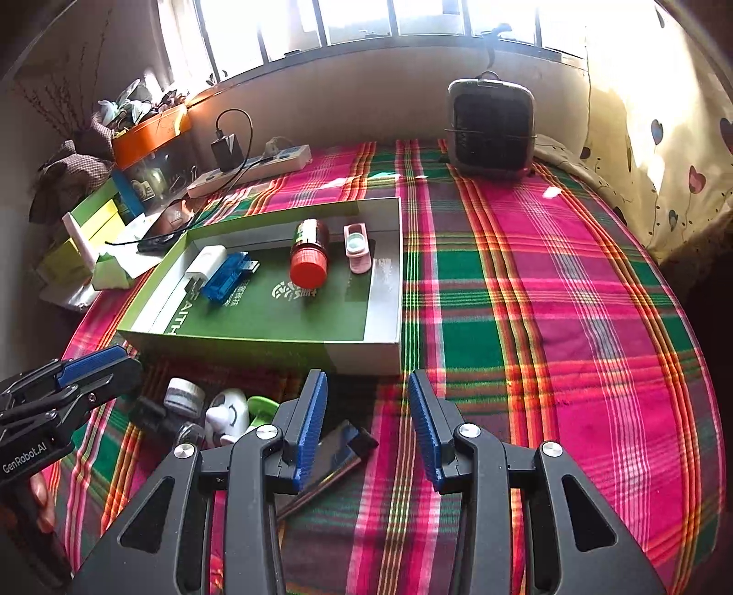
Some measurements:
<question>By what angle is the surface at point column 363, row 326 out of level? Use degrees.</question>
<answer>1°</answer>
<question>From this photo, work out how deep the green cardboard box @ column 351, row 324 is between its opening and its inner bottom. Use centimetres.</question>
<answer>3cm</answer>
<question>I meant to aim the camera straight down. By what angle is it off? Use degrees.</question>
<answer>44°</answer>
